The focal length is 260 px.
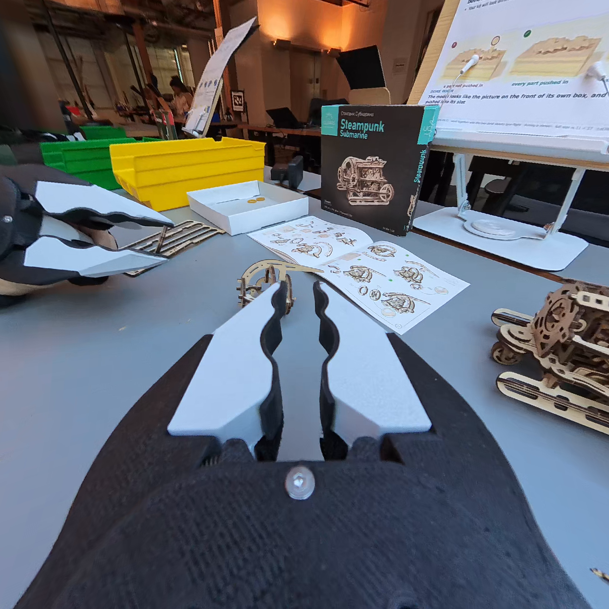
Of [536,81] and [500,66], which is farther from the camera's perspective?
[500,66]

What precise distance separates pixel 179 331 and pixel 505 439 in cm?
27.2

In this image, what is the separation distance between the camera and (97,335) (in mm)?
242

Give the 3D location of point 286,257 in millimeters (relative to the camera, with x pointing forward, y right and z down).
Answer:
(356, -25, -66)

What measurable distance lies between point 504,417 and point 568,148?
28.6 centimetres

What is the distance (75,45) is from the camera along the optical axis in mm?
4962

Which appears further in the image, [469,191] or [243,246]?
[469,191]

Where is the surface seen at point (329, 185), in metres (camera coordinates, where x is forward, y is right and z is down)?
(0.489, 0.048, -0.227)

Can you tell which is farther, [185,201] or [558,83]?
[185,201]

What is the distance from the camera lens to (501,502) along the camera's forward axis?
51mm

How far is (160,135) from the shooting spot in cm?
109.4

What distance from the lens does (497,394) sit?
192mm

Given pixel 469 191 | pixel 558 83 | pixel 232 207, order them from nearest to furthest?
pixel 558 83
pixel 232 207
pixel 469 191

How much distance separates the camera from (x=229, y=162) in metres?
0.559

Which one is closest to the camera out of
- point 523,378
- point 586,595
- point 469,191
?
point 586,595

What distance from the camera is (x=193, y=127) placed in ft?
3.515

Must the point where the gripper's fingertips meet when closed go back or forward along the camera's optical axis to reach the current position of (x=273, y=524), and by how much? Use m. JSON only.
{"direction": "back", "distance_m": 0.108}

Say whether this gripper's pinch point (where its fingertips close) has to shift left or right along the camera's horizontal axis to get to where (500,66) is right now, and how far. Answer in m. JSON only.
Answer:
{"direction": "right", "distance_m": 0.242}

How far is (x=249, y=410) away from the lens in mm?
68

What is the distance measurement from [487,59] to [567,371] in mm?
390

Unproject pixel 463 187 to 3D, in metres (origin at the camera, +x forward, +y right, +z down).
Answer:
(0.444, 0.276, -0.202)

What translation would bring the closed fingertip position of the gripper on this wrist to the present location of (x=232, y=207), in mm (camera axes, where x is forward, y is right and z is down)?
(386, -151, -190)

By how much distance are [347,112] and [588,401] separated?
17.49 inches

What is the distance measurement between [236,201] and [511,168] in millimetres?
1522

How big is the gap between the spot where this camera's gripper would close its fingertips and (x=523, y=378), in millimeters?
169

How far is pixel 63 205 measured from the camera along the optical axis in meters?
0.202

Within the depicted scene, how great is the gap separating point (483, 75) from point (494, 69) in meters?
0.011
